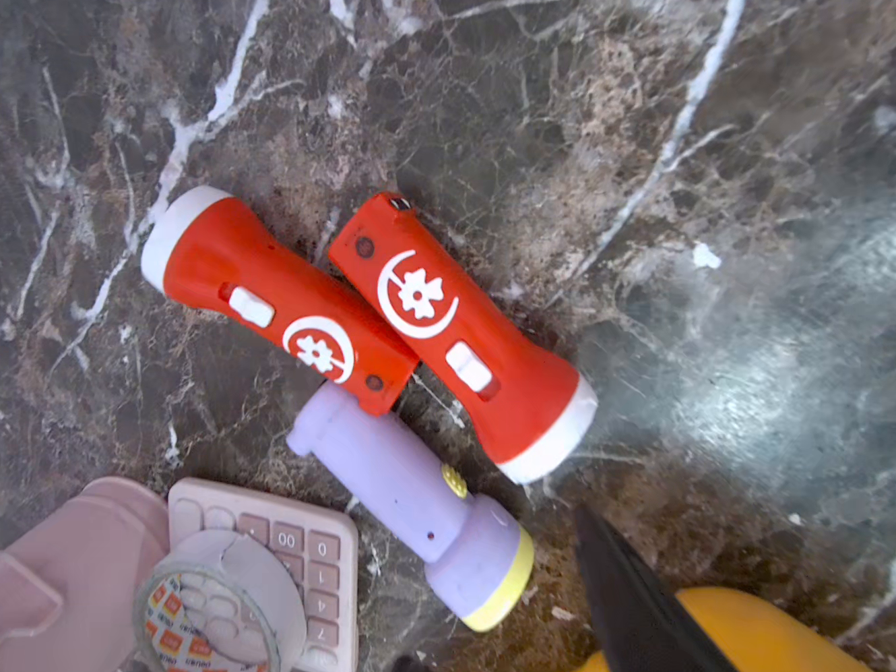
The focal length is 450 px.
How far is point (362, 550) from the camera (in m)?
0.24
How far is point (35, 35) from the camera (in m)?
0.24
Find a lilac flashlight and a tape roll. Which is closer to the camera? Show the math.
Lilac flashlight: pixel (471, 544), depth: about 19.5 cm
Tape roll: pixel (220, 623), depth: about 24.2 cm
Depths: 19.5 < 24.2
Closer: lilac flashlight
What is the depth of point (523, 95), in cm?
19.1
